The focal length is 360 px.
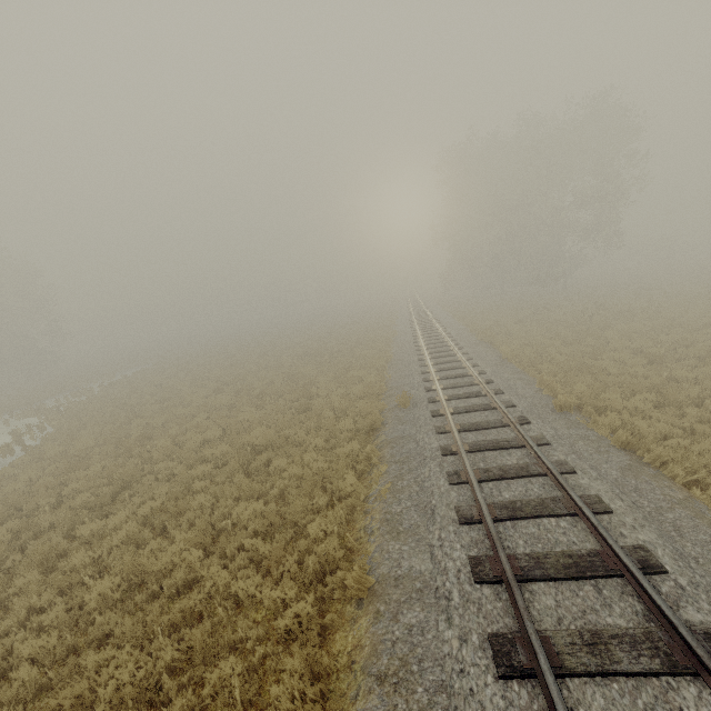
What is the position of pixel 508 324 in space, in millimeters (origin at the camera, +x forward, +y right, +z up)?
(24406, 10487, 2097)

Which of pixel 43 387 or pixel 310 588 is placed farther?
pixel 43 387

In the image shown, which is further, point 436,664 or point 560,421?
point 560,421

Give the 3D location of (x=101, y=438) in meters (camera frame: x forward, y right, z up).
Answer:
(15.82, -11.30, -3.68)

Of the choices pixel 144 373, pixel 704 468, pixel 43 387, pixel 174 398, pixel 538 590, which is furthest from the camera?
pixel 43 387

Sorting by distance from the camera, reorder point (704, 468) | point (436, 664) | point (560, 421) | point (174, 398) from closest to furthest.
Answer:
point (436, 664), point (704, 468), point (560, 421), point (174, 398)

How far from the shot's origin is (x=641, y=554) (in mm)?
4988

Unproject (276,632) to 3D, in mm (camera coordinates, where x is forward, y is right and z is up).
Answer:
(5297, -1184, -4130)

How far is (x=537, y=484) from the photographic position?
22.8ft

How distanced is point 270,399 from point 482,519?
13089 millimetres

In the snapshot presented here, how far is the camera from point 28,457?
14852 mm

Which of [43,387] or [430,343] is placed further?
[43,387]

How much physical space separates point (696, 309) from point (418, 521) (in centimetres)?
2123

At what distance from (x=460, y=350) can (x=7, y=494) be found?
19237 millimetres

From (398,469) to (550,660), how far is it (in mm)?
4961

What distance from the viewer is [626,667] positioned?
12.2ft

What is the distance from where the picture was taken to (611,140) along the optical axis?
32156mm

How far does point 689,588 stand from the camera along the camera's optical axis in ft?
14.7

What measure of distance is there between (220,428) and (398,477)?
8.70 m

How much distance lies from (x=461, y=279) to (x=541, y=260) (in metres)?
16.3

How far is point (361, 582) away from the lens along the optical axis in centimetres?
571
